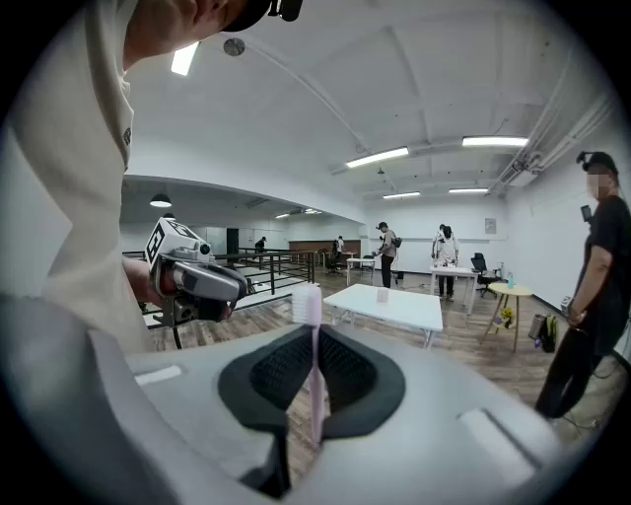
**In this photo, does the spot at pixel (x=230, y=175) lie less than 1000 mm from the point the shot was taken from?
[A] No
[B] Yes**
A

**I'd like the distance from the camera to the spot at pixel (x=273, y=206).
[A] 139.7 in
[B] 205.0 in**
B

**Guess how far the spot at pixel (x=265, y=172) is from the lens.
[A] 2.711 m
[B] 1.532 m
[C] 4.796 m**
A

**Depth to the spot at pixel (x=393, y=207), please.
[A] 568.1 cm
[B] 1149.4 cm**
A

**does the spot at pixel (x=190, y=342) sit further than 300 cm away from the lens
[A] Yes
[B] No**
B

